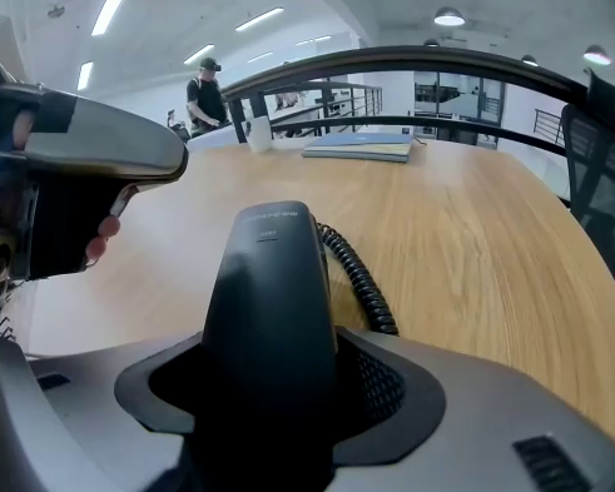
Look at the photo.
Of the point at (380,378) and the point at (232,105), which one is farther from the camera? The point at (232,105).
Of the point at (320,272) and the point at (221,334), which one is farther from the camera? The point at (320,272).
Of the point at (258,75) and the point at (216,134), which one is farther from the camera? The point at (216,134).
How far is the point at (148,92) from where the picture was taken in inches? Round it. 112 inches.
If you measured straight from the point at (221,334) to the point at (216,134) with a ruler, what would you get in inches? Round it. 73 inches.
